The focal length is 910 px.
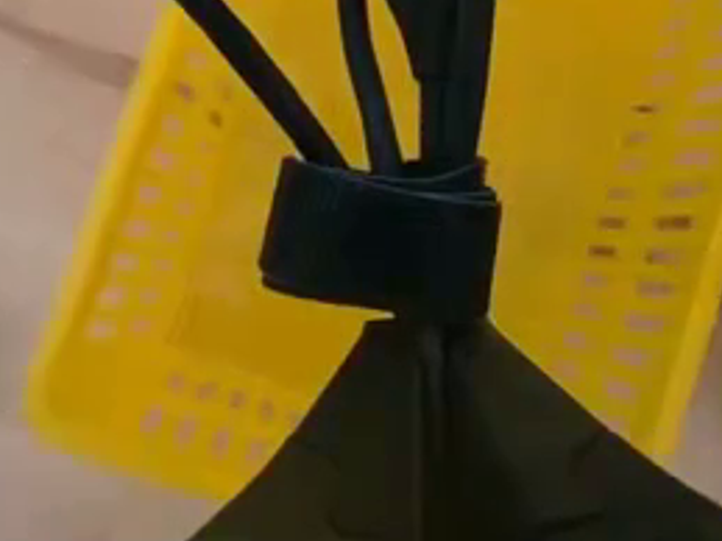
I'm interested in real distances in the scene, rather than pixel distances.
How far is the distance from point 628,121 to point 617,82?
0.40 inches

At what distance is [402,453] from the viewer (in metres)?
0.074

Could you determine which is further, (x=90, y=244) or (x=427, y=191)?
(x=90, y=244)

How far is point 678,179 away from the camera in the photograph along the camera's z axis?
0.190 meters

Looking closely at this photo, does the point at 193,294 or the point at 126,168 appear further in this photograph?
the point at 193,294

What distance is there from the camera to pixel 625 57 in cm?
22.4

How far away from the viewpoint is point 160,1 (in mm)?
217

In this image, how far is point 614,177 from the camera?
222 millimetres

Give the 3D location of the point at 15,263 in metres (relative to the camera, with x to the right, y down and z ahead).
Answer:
(-0.083, -0.002, 0.216)

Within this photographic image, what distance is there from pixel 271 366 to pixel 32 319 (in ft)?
0.193

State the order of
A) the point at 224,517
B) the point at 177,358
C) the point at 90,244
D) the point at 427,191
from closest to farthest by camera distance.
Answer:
the point at 224,517 < the point at 427,191 < the point at 90,244 < the point at 177,358

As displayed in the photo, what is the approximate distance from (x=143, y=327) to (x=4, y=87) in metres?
0.071

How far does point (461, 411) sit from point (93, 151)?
158mm

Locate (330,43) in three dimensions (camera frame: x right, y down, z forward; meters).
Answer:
(-0.008, -0.055, 0.217)

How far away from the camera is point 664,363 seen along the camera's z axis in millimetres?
174

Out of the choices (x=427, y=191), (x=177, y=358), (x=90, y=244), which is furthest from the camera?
(x=177, y=358)

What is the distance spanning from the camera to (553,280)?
0.735 feet

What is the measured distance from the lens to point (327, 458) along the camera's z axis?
0.236ft

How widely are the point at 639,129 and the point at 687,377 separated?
70 mm

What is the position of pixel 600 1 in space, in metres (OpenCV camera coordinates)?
(0.059, -0.067, 0.223)

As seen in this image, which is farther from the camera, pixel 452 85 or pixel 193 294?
pixel 193 294

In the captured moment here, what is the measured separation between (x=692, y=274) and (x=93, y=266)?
11.1 centimetres

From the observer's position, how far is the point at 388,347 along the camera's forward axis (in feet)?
0.321
